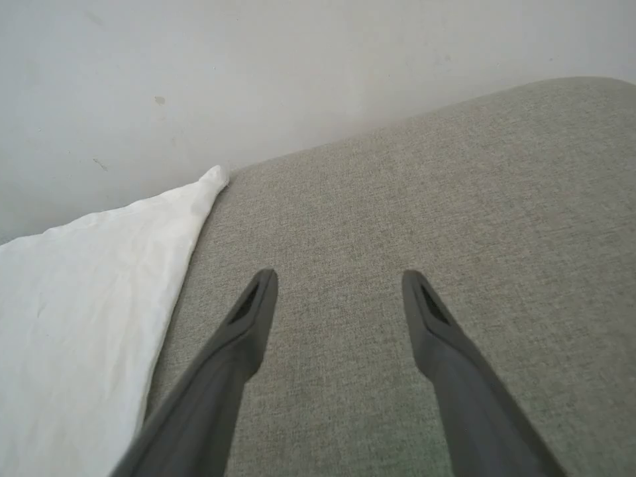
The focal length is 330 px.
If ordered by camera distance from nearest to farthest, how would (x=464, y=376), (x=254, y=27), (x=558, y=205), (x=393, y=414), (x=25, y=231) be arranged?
(x=464, y=376) < (x=393, y=414) < (x=558, y=205) < (x=254, y=27) < (x=25, y=231)

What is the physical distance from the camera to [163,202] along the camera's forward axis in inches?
11.30

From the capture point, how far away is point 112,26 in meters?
0.315

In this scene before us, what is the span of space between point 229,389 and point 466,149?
0.710 feet

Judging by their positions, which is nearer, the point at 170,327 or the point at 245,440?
the point at 245,440

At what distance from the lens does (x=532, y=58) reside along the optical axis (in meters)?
0.333

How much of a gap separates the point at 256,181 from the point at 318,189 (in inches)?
2.64

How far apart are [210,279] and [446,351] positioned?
168 mm

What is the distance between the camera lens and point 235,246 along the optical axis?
22.6 centimetres

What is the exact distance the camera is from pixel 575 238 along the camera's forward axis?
0.501 feet

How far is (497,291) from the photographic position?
14.9 centimetres

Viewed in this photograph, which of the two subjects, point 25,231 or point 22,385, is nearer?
point 22,385

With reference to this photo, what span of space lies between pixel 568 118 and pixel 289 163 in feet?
0.707

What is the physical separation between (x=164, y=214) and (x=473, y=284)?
0.231 m

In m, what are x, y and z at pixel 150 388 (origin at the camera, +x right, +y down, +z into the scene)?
(-0.084, 0.075, 0.168)

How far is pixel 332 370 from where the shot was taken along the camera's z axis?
0.493ft

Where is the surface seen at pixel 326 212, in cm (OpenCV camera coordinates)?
(0.6, -1.8, 22.2)

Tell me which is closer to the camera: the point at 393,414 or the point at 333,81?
the point at 393,414

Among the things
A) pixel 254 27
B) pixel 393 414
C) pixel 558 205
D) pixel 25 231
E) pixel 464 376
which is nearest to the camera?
pixel 464 376

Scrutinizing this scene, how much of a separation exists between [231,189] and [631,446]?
280 mm

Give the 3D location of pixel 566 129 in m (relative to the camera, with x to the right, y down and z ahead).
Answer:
(0.169, -0.074, 0.208)

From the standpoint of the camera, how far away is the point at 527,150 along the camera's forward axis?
0.204 m

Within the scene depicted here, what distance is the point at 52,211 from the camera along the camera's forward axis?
476mm
